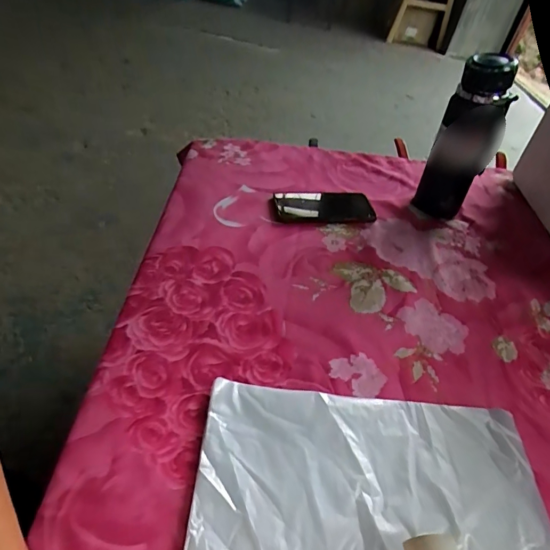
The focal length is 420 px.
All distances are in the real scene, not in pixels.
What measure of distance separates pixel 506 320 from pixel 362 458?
291mm

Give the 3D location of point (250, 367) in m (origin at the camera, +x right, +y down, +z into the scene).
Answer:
(-0.027, 0.101, 0.458)

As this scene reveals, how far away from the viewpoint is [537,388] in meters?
0.474

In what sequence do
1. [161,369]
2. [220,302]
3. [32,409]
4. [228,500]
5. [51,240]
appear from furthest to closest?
1. [51,240]
2. [32,409]
3. [220,302]
4. [161,369]
5. [228,500]

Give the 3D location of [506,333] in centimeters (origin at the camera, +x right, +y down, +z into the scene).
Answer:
(29.1, 7.4, 52.5)

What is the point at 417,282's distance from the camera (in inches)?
22.83

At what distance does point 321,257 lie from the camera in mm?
594

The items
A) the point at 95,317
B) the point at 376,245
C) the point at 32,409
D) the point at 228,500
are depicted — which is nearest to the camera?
the point at 228,500

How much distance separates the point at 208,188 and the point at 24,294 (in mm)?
821

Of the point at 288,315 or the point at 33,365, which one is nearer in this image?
the point at 288,315

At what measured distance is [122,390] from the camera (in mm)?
423

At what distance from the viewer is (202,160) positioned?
0.751m

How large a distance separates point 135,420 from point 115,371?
65 mm

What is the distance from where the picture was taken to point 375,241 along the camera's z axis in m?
0.630

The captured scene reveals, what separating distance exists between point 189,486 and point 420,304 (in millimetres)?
354

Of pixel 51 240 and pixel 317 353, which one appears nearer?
pixel 317 353

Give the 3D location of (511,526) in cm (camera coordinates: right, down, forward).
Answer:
(20.2, 21.5, 35.6)

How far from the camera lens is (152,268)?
21.97 inches

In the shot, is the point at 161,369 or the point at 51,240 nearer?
the point at 161,369

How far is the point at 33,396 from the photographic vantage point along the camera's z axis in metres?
1.021

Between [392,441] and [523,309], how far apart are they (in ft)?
0.950

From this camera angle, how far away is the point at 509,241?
0.650m

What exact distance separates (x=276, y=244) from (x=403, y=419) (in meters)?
0.297
